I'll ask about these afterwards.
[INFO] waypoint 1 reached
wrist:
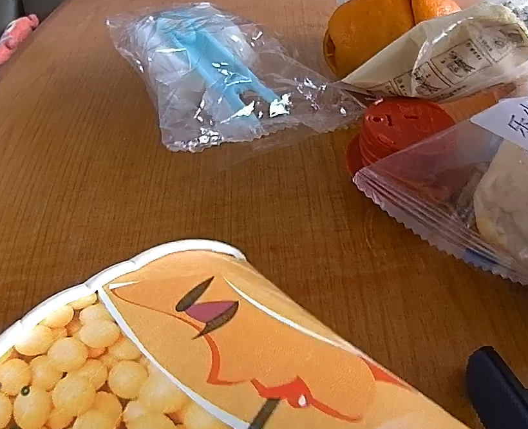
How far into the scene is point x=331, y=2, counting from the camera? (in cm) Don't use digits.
thirty-two centimetres

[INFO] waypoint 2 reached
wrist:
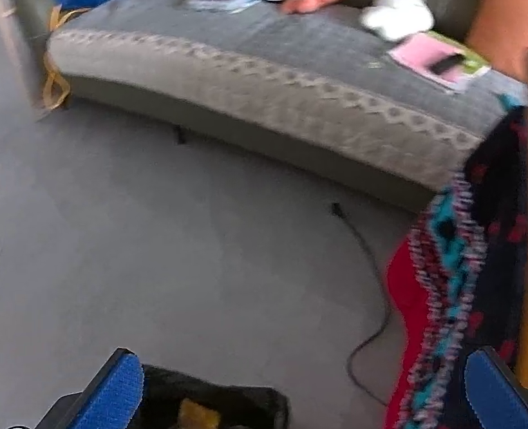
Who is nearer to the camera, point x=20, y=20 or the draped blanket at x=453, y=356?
the draped blanket at x=453, y=356

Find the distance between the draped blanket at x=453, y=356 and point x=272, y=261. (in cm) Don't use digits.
sixty-three centimetres

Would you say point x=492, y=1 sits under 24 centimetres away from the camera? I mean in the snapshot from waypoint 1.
yes

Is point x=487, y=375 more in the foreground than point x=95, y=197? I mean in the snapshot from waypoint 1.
yes

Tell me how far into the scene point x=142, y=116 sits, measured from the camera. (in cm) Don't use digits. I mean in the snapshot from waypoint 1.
twenty centimetres

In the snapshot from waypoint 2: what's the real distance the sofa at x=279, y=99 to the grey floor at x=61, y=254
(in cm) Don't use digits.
seventy-five centimetres

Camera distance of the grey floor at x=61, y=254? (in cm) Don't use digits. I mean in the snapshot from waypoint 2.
one hundred six centimetres

